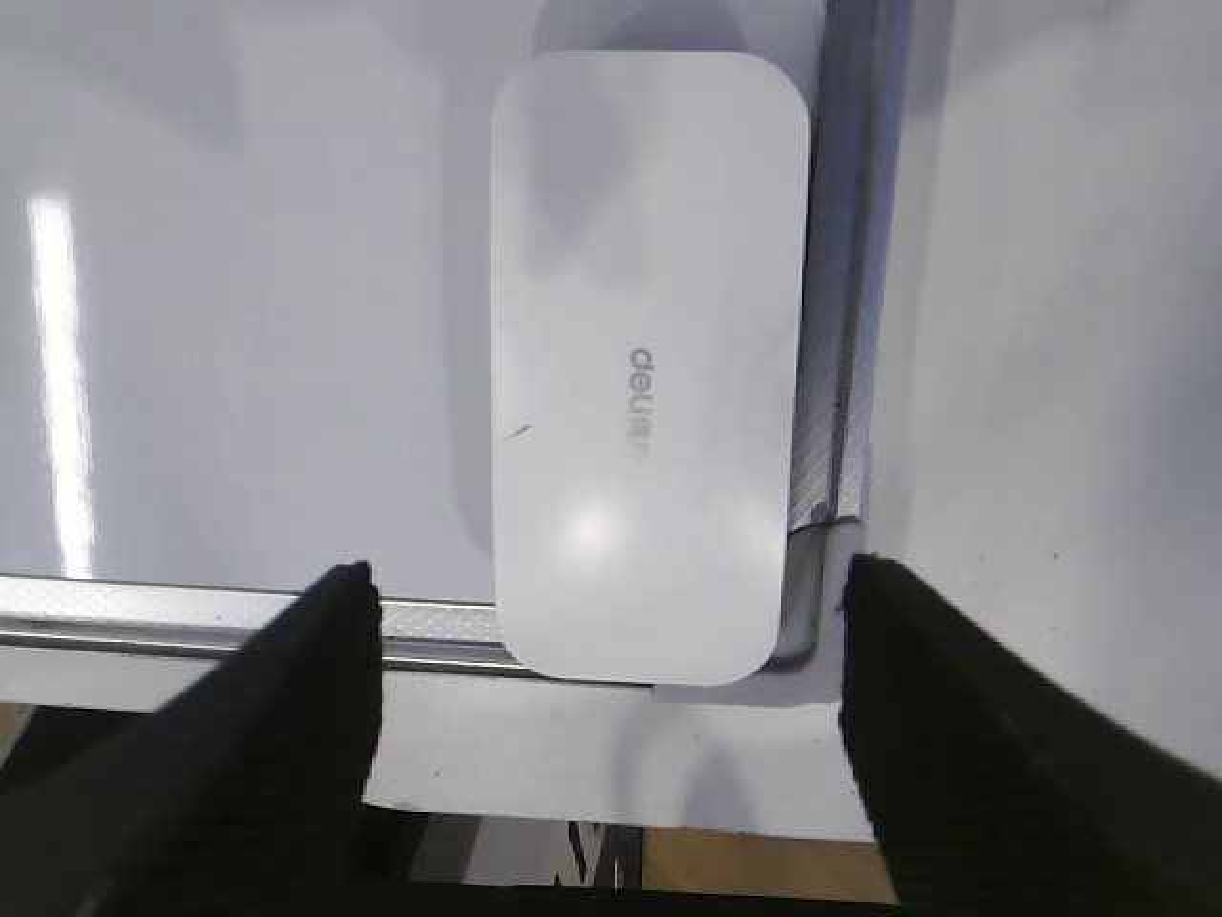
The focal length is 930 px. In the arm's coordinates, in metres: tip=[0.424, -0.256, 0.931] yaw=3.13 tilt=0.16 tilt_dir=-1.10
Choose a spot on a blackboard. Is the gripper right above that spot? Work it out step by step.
Blackboard: at (230, 287)
Where the gripper would land: (625, 451)
Error right in the picture ≈ -0.095 m
Error up in the picture ≈ 0.027 m
Picture right, in the arm's axes = (cos(yaw), sin(yaw)) = (cos(3.13), sin(3.13)) = (-1.000, 0.012)
Picture up, in the arm's axes = (-sin(yaw), cos(yaw)) = (-0.012, -1.000)
Move = error right × picture right + error up × picture up = -0.095 × (-1.000, 0.012) + 0.027 × (-0.012, -1.000) = (0.095, -0.028) m
Target = tip + move = (0.424, -0.256) + (0.095, -0.028) = (0.519, -0.284) m
Distance to move = √(0.095² + (-0.028)²) = 0.099 m
Lined up (within 0.02 m)? 0.099 ≥ 0.02, so no
